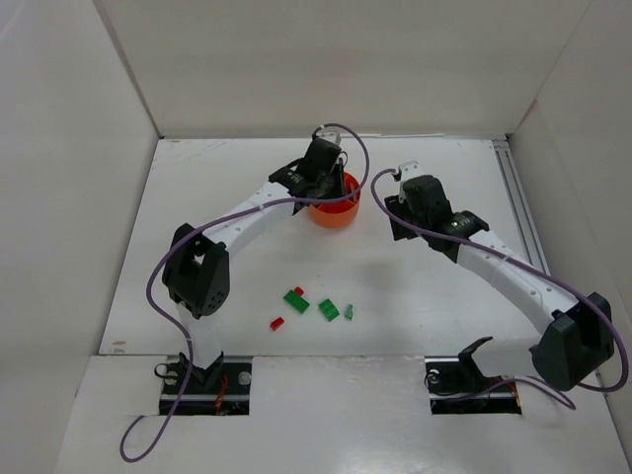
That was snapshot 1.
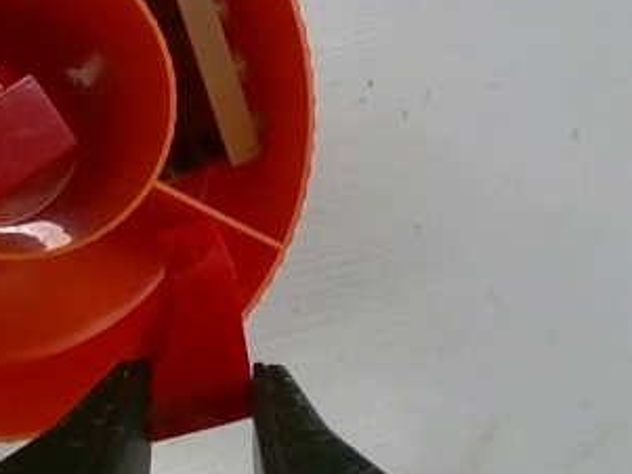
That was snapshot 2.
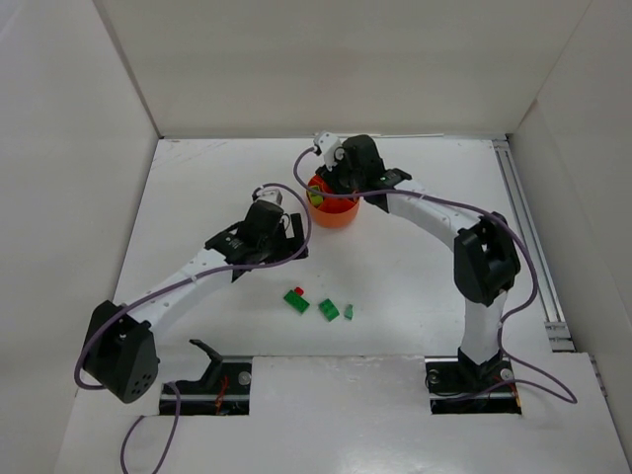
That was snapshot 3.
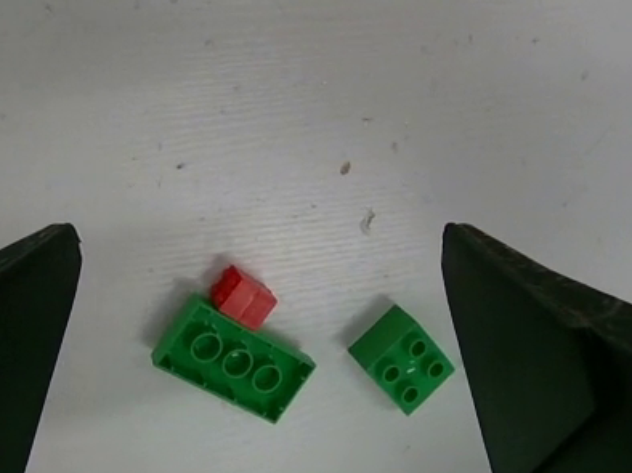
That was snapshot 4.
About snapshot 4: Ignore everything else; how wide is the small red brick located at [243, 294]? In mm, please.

25 millimeters

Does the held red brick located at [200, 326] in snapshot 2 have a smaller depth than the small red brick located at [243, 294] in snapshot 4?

yes

